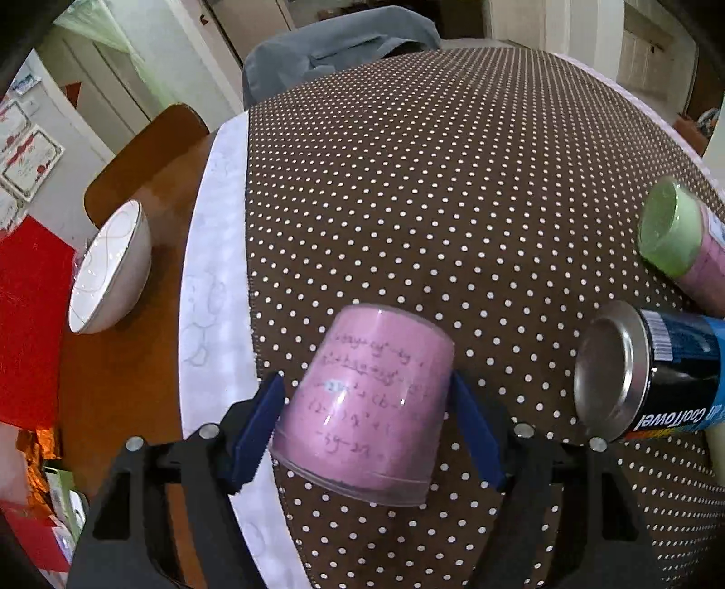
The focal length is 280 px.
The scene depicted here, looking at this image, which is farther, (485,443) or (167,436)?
(167,436)

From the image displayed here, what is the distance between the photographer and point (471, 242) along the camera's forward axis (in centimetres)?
15.9

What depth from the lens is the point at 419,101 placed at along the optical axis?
24.3 centimetres

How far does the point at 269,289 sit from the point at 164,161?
0.567 meters

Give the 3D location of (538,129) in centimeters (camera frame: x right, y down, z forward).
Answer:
(16.8, -16.8, 19.1)

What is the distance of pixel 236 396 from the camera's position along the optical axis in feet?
0.503

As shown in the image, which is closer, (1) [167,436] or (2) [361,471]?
(2) [361,471]

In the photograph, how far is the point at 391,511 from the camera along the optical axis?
0.361 feet

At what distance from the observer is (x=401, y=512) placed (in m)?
0.109

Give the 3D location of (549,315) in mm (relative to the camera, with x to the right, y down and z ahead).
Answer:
(102, 6, 130)

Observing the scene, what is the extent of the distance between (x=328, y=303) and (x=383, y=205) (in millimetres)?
79

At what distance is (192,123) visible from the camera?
42.1 centimetres

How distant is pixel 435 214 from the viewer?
17.3cm

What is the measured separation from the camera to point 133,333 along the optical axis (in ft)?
0.674

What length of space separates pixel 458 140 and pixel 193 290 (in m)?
0.257

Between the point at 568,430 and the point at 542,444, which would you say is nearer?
the point at 542,444

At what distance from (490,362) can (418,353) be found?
0.057m

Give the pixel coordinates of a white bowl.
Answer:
[111,267]
